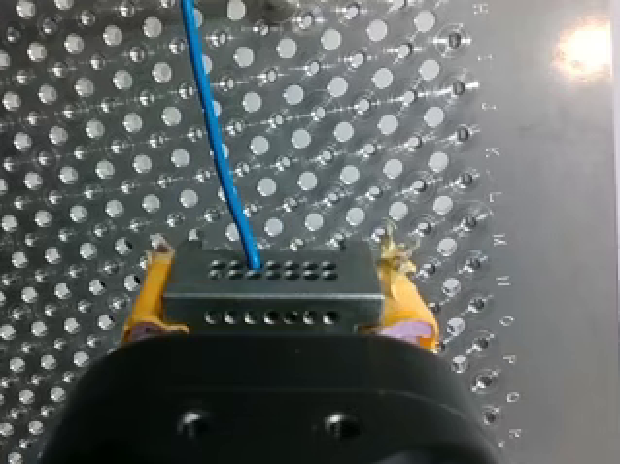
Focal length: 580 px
Q: So how far away from us is the dark connector at (269, 288) in this picture?
A) 0.060 meters
B) 0.233 meters
C) 0.118 meters
D) 0.458 meters
A: C) 0.118 meters
Q: So how far away from us is the spot at (255, 364) in this picture?
A) 0.130 meters
B) 0.082 meters
C) 0.052 meters
D) 0.033 meters
A: B) 0.082 meters
Q: So how far away from us is the spot at (179, 276) in this picture?
A) 0.197 meters
B) 0.074 meters
C) 0.120 meters
D) 0.045 meters
A: C) 0.120 meters
